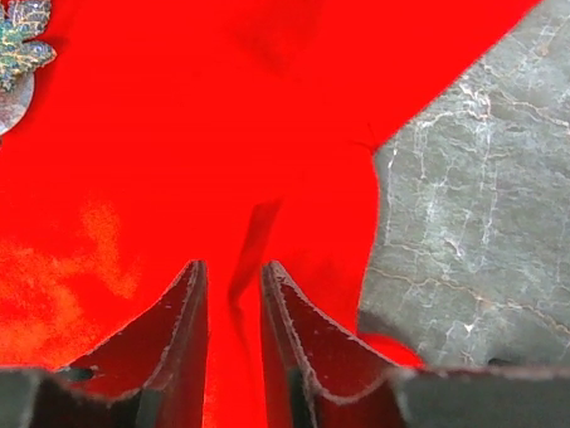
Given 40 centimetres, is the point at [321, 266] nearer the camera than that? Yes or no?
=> yes
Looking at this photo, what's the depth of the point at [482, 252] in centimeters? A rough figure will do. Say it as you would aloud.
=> twenty centimetres
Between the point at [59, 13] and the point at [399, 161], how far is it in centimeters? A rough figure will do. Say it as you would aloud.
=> fourteen centimetres
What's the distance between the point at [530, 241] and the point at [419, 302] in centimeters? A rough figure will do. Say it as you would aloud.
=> four centimetres
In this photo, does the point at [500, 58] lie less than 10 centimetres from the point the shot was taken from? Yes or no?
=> no
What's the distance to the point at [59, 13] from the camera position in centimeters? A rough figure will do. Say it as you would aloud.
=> twenty centimetres
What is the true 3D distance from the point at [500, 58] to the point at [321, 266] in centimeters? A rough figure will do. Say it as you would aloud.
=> ten centimetres
